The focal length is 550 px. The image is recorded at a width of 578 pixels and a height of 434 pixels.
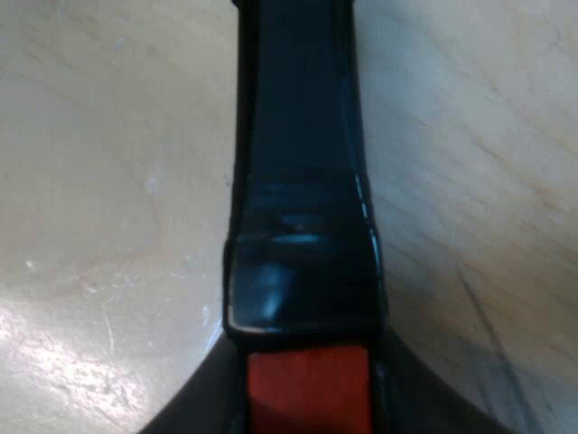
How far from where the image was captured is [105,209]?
5.56 inches

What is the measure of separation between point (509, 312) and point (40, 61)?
5.41 inches

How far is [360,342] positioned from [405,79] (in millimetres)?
84

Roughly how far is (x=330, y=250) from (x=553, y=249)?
0.074 meters

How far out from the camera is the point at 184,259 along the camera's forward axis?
0.454 feet

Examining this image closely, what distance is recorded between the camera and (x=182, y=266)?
13.8cm

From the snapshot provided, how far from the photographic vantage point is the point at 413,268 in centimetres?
13.7

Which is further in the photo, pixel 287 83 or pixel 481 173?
pixel 481 173

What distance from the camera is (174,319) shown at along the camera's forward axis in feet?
0.445

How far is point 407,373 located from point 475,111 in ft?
0.282

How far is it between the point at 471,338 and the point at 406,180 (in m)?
0.042

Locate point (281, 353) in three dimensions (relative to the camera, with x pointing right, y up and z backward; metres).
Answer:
(-0.002, -0.020, -0.087)

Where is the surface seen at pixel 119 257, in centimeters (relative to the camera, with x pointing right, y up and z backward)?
(-4.4, -0.8, -13.9)

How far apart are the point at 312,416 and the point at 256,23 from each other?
6.8 cm

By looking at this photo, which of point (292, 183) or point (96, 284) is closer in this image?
point (292, 183)

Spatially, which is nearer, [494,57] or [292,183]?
[292,183]

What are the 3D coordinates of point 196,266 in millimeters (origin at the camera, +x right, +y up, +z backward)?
(-25, -10, -138)

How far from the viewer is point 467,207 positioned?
13.9 cm

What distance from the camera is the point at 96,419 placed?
132 mm

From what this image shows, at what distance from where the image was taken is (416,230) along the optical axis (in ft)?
0.455

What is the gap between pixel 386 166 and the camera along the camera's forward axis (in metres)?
0.142
